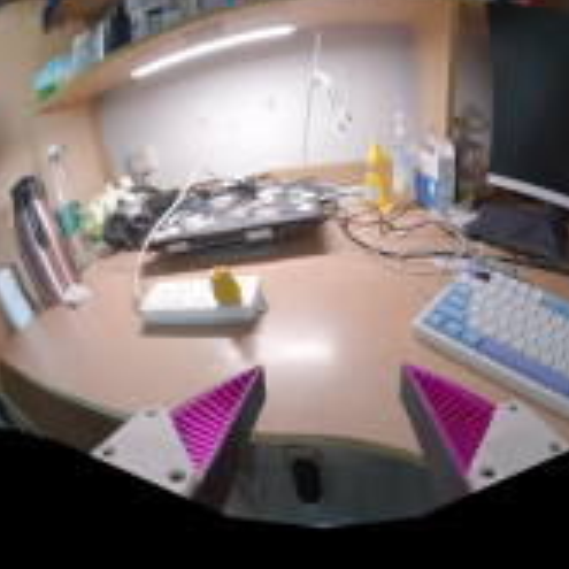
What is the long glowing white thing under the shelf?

A light bar

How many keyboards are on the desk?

There is one keyboard on the desk.

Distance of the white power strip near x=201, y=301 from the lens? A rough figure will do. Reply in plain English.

The white power strip near x=201, y=301 sits about 16 in away.

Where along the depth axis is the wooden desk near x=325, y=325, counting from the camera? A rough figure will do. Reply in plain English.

Close to 14 in.

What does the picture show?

A gripper with pink-lined jaws faces a cluttered wooden desk holding a white power strip, a keyboard, bottles, cables and a monitor.

